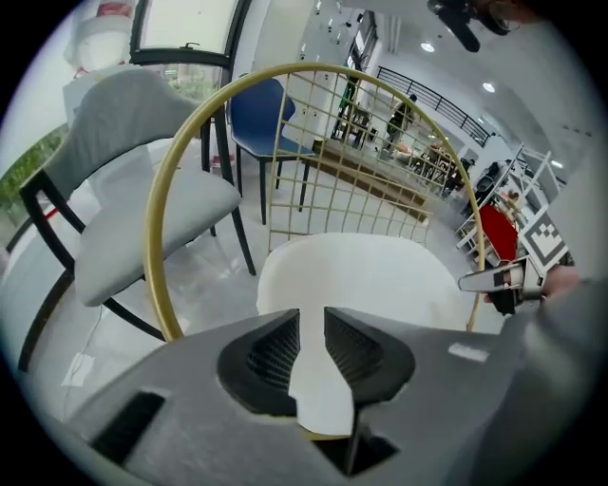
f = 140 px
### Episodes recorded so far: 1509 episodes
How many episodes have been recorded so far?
1509 episodes

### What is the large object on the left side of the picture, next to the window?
It is a grey upholstered chair with a dark frame.

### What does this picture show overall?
A fisheye view from a gripper shows several chairs in a bright indoor space, with a gold-framed, white-seated one directly ahead.

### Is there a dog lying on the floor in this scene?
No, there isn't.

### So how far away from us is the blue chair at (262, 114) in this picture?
69.0 cm

